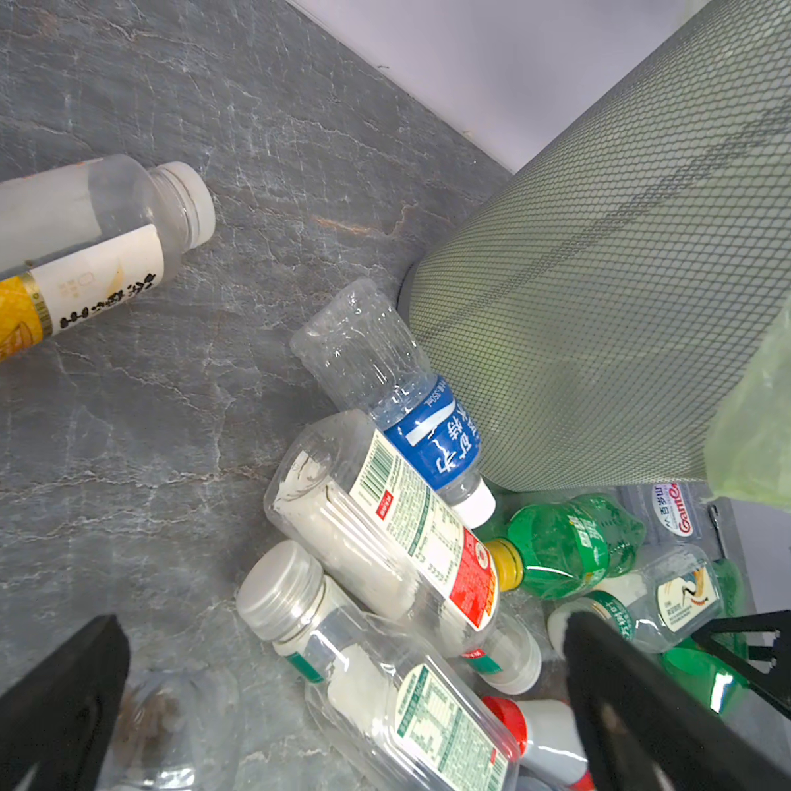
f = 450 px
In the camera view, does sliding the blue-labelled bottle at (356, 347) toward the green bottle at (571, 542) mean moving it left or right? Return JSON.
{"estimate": "right"}
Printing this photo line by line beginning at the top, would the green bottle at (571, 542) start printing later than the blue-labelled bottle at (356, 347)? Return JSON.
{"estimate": "yes"}
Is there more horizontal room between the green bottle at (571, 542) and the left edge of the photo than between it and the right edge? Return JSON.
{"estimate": "yes"}
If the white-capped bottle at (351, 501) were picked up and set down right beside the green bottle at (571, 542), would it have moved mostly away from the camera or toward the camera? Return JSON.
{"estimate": "away from the camera"}
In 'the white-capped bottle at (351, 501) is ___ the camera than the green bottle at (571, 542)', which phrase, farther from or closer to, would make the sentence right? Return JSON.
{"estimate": "closer to"}
